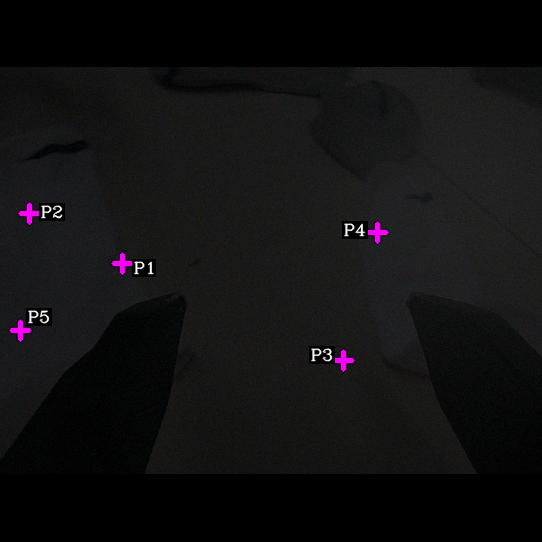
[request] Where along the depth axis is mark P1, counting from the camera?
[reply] Approximately 18.2cm
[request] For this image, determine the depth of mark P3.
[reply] Approximately 17.3cm
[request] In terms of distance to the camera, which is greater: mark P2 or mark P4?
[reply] Mark P4
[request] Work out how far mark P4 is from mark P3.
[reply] Approximately 9.4cm
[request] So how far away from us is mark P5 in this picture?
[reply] Approximately 15.3cm
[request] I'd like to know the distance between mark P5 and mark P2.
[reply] Approximately 7.1cm
